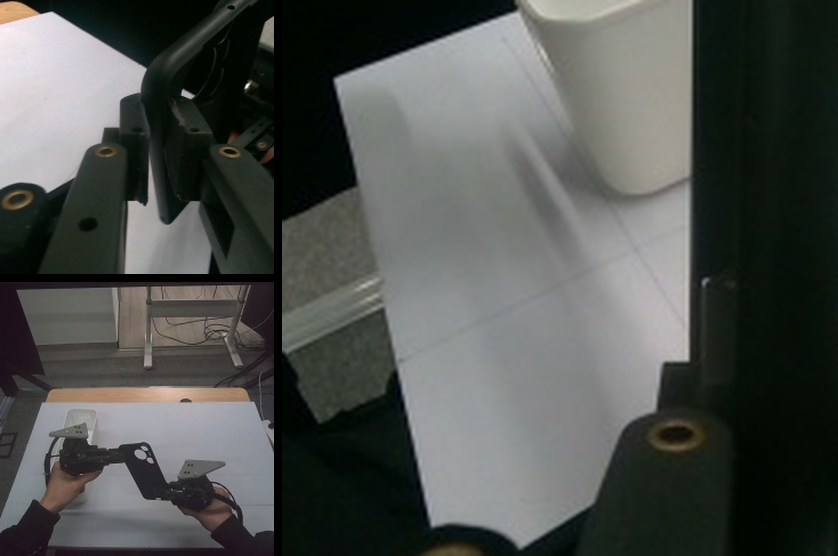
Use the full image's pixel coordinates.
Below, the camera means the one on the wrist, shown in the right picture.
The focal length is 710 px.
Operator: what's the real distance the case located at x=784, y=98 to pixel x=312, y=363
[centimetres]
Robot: Around 151.5 cm.
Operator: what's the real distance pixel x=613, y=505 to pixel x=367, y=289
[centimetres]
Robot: Around 156.9 cm.
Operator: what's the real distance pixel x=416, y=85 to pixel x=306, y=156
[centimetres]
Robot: Around 116.7 cm.
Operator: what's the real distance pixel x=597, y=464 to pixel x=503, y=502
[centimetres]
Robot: Around 3.4 cm.
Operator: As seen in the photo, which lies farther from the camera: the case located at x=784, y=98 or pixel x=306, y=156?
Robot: Farther: pixel x=306, y=156
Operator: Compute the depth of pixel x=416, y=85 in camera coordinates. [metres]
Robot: Roughly 0.463 m from the viewpoint.
